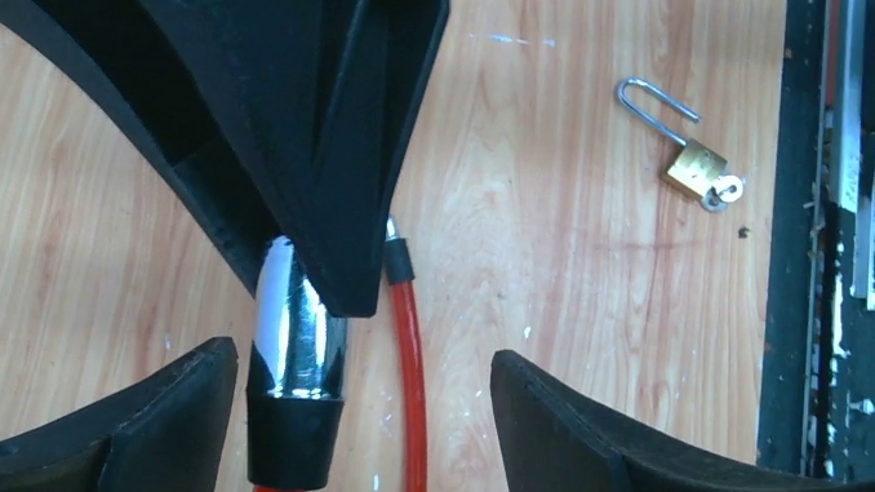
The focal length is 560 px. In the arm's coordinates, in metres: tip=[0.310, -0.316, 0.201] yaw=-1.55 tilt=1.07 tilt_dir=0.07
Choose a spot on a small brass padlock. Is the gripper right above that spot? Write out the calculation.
Small brass padlock: at (697, 176)
Going straight down, the gripper lands at: (360, 355)
Error right in the image: about 0.184 m
Error up in the image: about 0.121 m
Image right, in the arm's axes = (cos(yaw), sin(yaw)) = (cos(-1.55), sin(-1.55)) = (0.021, -1.000)
Image up, in the arm's axes = (-sin(yaw), cos(yaw)) = (1.000, 0.021)
Move = error right * image right + error up * image up = 0.184 * (0.021, -1.000) + 0.121 * (1.000, 0.021) = (0.125, -0.181) m
Target = tip + move = (0.310, -0.316) + (0.125, -0.181) = (0.435, -0.497) m
Length of the move = sqrt(0.125^2 + (-0.181)^2) = 0.220 m
Lined up (within 0.02 m)? 0.220 >= 0.02, so no
